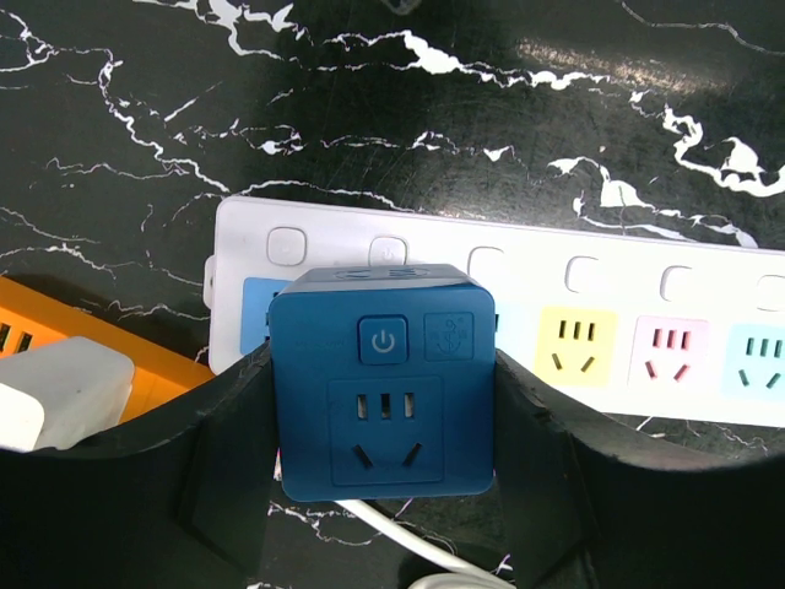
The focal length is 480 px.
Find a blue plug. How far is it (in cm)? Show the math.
Location: (383, 350)
Edges: (275, 386), (492, 377)
Span in pixels = sqrt((492 - 275)^2 + (386 - 377)^2) = 217 px
Real span ≈ 5.7 cm
Depth = focal length * real span / span in pixels = 480 * 5.7 / 217 = 12.6 cm
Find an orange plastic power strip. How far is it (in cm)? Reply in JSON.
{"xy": [33, 319], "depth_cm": 20.0}
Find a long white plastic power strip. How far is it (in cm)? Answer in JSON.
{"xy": [658, 328], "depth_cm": 20.5}
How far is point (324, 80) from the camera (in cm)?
21.9
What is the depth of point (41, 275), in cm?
22.7
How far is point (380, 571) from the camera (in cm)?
24.9
